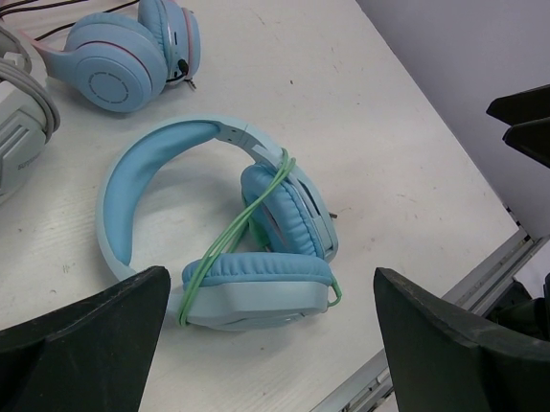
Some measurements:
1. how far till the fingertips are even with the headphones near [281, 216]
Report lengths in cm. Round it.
13 centimetres
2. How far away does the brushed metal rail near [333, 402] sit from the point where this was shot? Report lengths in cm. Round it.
35 centimetres
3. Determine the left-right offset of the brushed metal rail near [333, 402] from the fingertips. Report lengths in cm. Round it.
Right by 5 centimetres
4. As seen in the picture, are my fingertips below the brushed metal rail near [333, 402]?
No
